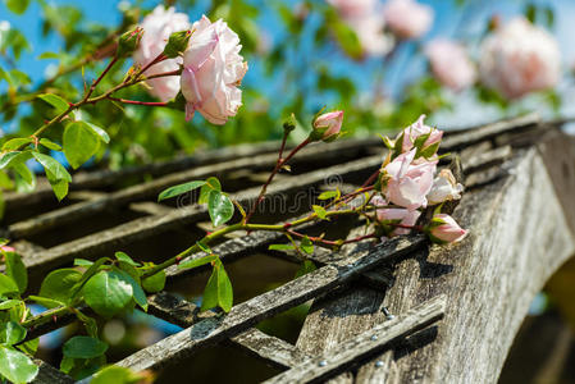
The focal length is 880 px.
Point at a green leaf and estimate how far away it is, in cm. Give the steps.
Position in the image: (108, 292)
Endpoints: (86, 301), (131, 284)
Size in pixels = √((131 − 86)² + (301 − 284)²) = 48 px
True size ≈ 3.3 cm
Depth = focal length × true size ÷ size in pixels = 880 × 3.3 ÷ 48 = 60.5 cm
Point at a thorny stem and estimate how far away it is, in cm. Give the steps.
Position in the image: (273, 174)
Endpoints: (243, 222), (306, 138)
Size in pixels = √((306 − 243)² + (222 − 138)²) = 105 px
True size ≈ 8.3 cm
Depth = focal length × true size ÷ size in pixels = 880 × 8.3 ÷ 105 = 69.6 cm
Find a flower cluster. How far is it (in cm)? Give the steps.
Position in the image: (415, 186)
Endpoints: (410, 126), (433, 240)
Size in pixels = √((433 − 410)² + (240 − 126)²) = 116 px
True size ≈ 9.4 cm
Depth = focal length × true size ÷ size in pixels = 880 × 9.4 ÷ 116 = 71.3 cm
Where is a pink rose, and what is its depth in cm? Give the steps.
Position in the image: (213, 72)
Endpoints: (213, 23), (213, 123)
Size in pixels = 123 − 23 = 100 px
True size ≈ 7.5 cm
Depth = focal length × true size ÷ size in pixels = 880 × 7.5 ÷ 100 = 66.0 cm
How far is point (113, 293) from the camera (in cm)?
60.3
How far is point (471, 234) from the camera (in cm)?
78.0
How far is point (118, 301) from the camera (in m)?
0.60
